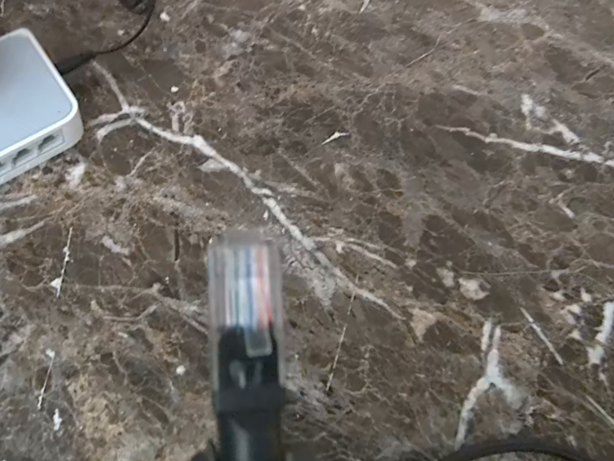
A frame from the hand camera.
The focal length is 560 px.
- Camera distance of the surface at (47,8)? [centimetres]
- It's about 33.7 cm away.
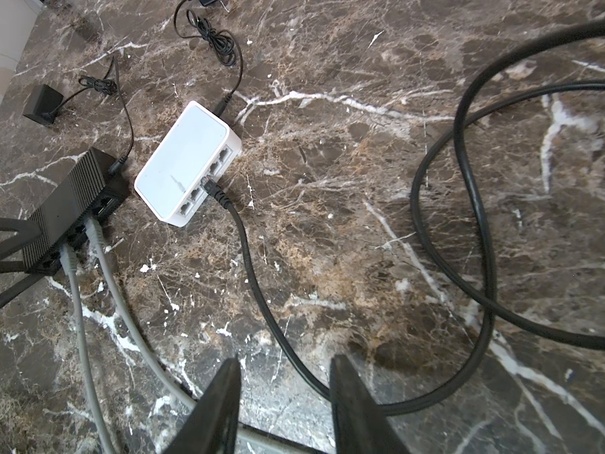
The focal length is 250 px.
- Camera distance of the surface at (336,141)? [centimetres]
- It's about 21.5 cm away.
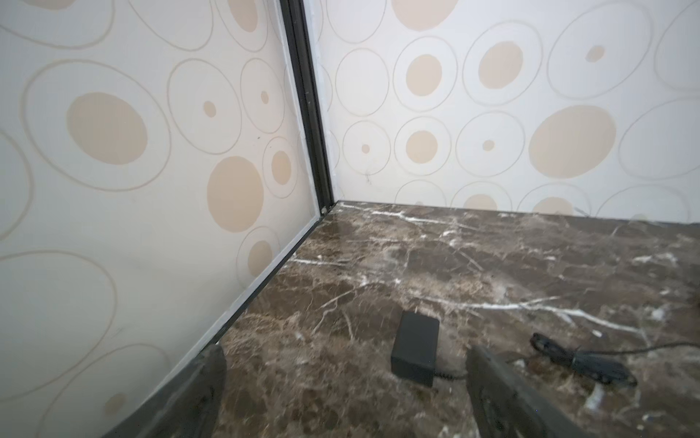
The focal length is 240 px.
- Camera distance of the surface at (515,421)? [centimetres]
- It's about 6.9 cm away.
